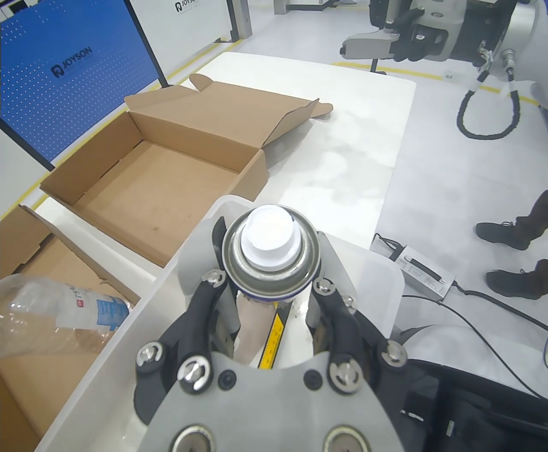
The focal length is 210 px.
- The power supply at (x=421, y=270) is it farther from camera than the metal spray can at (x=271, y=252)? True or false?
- true
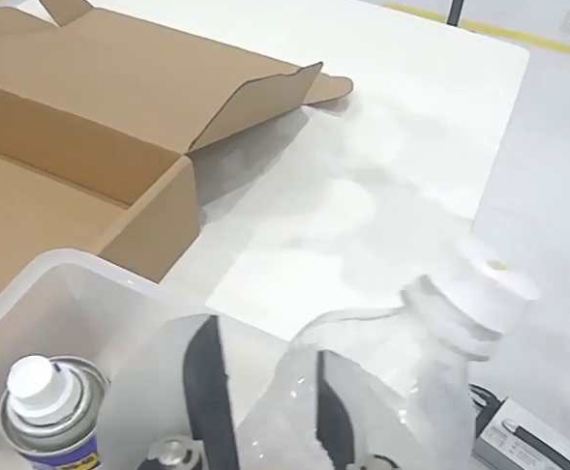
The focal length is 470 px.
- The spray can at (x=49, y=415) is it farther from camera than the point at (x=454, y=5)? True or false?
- false
